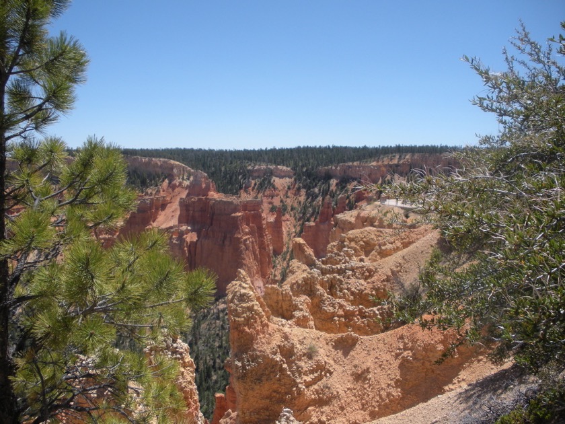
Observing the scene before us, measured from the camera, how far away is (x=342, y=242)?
14500mm

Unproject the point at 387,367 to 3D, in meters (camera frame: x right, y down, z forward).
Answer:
(1.93, 2.85, 7.42)

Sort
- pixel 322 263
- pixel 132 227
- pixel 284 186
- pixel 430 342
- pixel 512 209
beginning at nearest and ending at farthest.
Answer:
pixel 512 209
pixel 430 342
pixel 322 263
pixel 132 227
pixel 284 186

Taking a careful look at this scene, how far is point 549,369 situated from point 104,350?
466 centimetres

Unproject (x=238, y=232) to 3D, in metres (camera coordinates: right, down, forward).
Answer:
(-3.63, 1.69, 33.31)

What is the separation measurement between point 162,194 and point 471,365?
146 feet

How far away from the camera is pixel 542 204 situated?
3246 mm

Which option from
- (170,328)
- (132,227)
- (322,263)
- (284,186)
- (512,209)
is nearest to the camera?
(512,209)

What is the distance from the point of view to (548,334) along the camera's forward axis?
303 centimetres

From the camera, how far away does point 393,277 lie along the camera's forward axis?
10.6 metres

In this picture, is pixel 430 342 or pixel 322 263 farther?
pixel 322 263

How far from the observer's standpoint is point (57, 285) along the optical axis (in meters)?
3.45

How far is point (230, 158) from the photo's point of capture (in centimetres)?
6838

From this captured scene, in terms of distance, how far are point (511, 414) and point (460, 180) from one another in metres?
2.44

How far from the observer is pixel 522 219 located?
331cm

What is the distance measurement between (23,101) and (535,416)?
588 centimetres

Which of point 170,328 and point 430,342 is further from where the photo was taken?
point 430,342

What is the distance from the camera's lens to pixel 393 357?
24.6ft

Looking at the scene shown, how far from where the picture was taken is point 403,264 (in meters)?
11.1

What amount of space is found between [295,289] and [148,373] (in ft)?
19.0

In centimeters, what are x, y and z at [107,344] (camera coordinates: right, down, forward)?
(-187, 142, 432)

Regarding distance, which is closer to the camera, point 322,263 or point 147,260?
point 147,260

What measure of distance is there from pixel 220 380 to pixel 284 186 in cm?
3911
